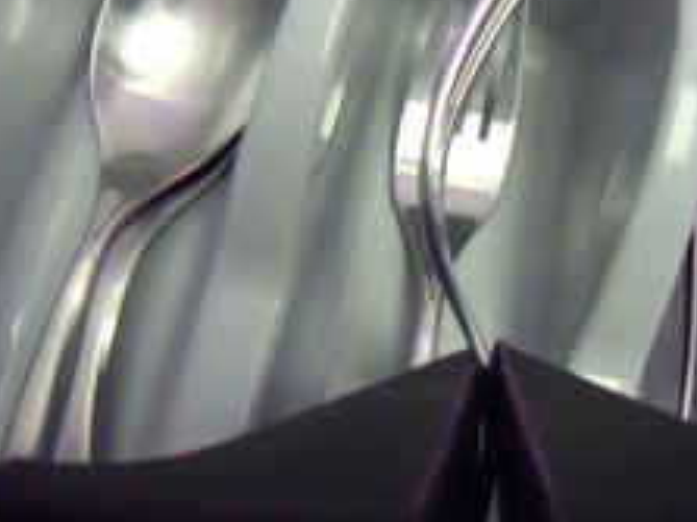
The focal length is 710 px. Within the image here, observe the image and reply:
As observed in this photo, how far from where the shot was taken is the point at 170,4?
5.43 inches

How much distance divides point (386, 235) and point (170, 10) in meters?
0.066

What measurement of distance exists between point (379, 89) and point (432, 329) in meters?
0.055

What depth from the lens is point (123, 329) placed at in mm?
140

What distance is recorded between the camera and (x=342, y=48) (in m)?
0.112

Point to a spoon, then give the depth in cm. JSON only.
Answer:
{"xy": [167, 26], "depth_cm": 13.8}

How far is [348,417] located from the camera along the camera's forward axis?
77 mm

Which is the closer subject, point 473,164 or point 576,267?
point 576,267

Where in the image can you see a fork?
(473, 126)

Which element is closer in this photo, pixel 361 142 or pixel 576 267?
pixel 576 267

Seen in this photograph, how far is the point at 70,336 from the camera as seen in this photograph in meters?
0.134

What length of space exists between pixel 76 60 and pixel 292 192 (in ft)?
0.223

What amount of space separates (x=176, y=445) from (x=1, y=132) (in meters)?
0.069

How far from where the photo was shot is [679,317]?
0.147 meters

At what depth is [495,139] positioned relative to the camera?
152 mm

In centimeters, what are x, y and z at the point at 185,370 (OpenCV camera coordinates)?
(-2.8, 1.9, 11.9)

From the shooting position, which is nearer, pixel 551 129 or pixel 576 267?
pixel 576 267

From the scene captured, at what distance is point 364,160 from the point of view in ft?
0.504

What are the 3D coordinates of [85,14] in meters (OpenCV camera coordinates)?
(-0.060, -0.052, 0.143)
